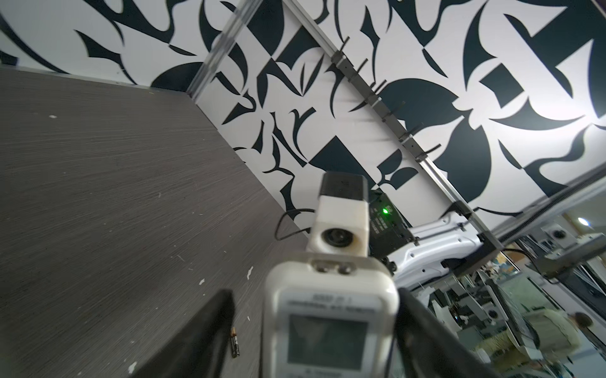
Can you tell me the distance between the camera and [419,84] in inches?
24.07

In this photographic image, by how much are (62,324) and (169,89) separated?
670 millimetres

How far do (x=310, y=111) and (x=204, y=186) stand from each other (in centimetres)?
39.4

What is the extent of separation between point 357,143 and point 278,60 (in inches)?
14.49

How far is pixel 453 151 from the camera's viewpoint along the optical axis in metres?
0.624

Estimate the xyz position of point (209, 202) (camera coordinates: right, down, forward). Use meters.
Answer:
(-0.253, 0.050, 0.526)

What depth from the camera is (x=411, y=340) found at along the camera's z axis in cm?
7.4

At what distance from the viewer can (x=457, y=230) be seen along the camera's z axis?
1.125 feet

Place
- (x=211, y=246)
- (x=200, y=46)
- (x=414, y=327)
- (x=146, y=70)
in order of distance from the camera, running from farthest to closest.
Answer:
(x=200, y=46) > (x=146, y=70) > (x=211, y=246) > (x=414, y=327)

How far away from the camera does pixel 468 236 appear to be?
0.336 metres

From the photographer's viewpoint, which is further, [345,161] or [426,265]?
[345,161]

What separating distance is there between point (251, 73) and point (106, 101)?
1.331 ft

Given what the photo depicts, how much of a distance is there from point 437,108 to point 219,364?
714mm

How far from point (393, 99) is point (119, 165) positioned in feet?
2.274

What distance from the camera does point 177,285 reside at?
364mm

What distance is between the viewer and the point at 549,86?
21.07 inches

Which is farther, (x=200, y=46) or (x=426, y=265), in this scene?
(x=200, y=46)

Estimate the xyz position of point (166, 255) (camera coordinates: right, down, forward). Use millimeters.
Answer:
(-259, 126, 379)

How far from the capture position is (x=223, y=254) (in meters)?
0.466

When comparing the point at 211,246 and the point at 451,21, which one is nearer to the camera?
the point at 211,246

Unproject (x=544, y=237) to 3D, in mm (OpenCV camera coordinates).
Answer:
(609, 139, 552)

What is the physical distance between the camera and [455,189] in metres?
0.630

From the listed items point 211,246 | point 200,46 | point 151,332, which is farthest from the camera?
point 200,46
